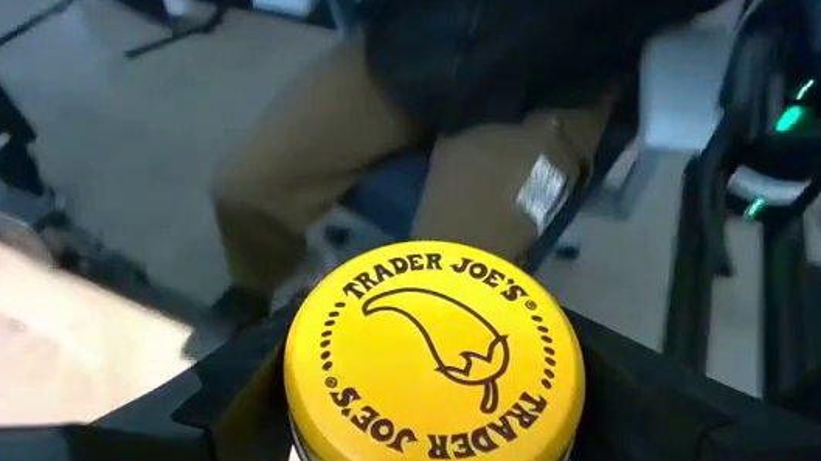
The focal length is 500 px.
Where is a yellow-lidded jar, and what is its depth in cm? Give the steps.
Pixel: (432, 370)
Edge pixels: (284, 381), (584, 381)
Size in pixels = 584 − 284 = 300 px
Real size ≈ 4.5 cm
Depth = focal length × real size ÷ size in pixels = 500 × 4.5 ÷ 300 = 7.5 cm
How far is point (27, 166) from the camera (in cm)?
75.1
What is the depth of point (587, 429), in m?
0.084
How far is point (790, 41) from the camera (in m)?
0.295
